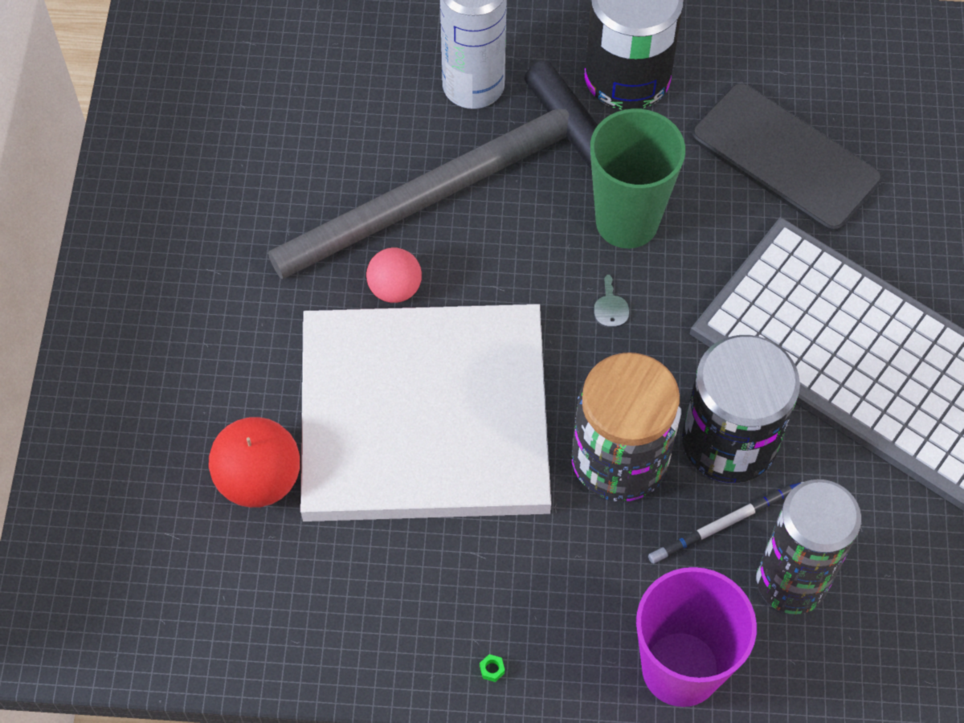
[INFO] the nut located at (493, 660) camera distance: 1.27 m
[INFO] estimated depth of the cup located at (635, 161): 1.42 m
[INFO] the spot at pixel (577, 415) to the nut located at (493, 660) dist: 0.19 m
[INFO] 3D distance between the hammer located at (450, 174) and the cup located at (635, 161): 0.15 m
